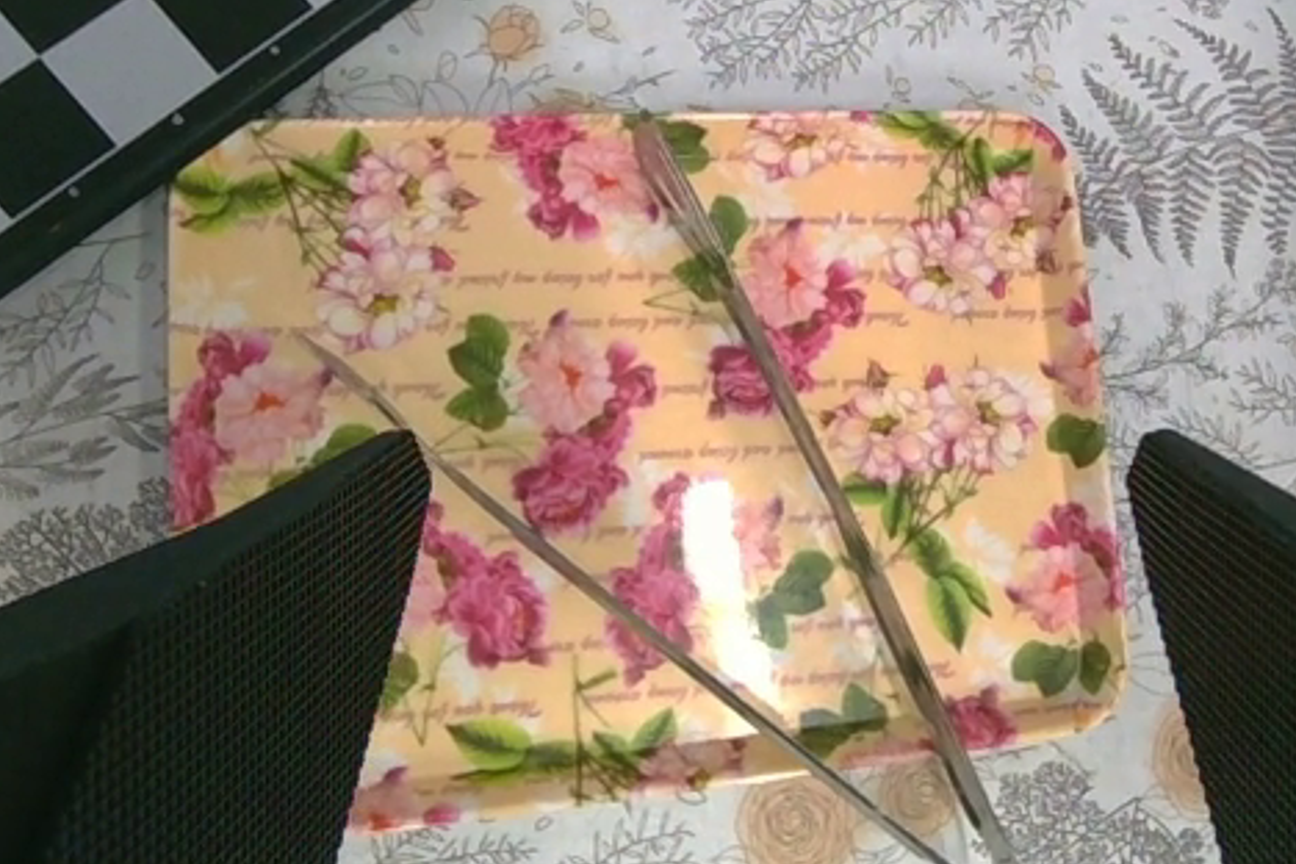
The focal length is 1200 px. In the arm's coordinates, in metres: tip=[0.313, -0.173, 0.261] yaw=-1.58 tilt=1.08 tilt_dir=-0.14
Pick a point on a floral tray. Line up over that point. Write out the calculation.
Floral tray: at (447, 242)
Going straight down, the gripper lands at: (615, 496)
Gap right in the image ~ -0.056 m
Gap up in the image ~ 0.080 m
Image right, in the arm's axes = (cos(yaw), sin(yaw)) = (cos(-1.58), sin(-1.58)) = (-0.009, -1.000)
Image up, in the arm's axes = (-sin(yaw), cos(yaw)) = (1.000, -0.009)
Move = gap right * image right + gap up * image up = -0.056 * (-0.009, -1.000) + 0.080 * (1.000, -0.009) = (0.081, 0.055) m
Goal = tip + move = (0.313, -0.173) + (0.081, 0.055) = (0.394, -0.118) m
Length of the move = sqrt(0.081**2 + 0.055**2) = 0.098 m
Lined up already (within 0.02 m)? 0.098 >= 0.02, so no
